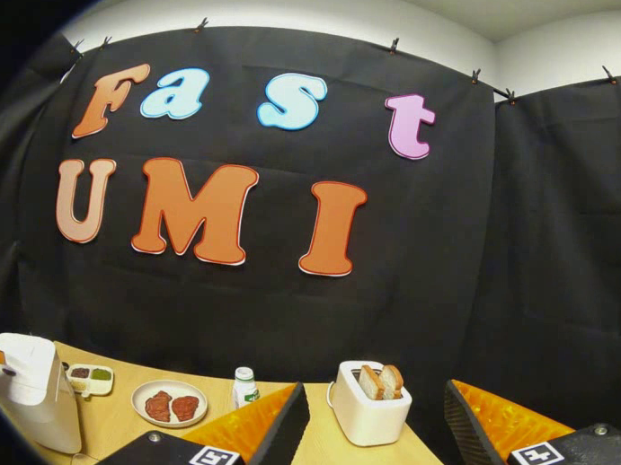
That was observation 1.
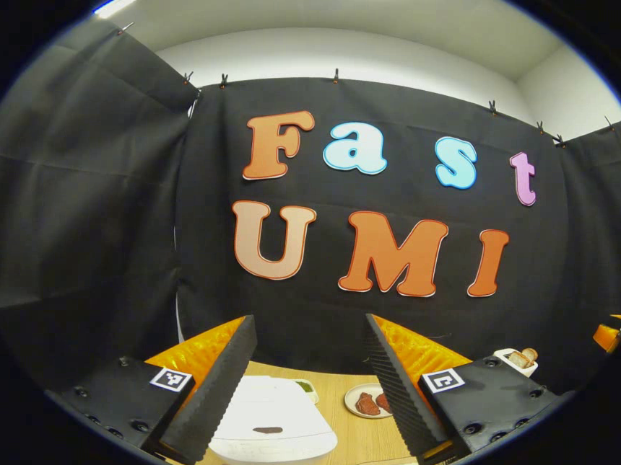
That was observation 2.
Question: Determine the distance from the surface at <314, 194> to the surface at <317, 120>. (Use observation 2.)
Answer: ~299 mm

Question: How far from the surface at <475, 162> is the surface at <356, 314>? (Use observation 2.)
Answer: ~703 mm

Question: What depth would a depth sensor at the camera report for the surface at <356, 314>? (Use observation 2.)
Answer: ~670 mm

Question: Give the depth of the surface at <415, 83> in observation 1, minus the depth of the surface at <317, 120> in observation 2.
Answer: 166 mm

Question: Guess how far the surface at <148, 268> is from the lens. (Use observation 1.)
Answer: ~767 mm

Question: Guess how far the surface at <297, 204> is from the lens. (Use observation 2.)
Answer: ~702 mm

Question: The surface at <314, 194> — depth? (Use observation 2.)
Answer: ~694 mm

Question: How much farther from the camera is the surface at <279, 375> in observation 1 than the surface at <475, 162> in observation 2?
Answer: 204 mm

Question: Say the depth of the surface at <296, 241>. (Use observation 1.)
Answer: ~808 mm

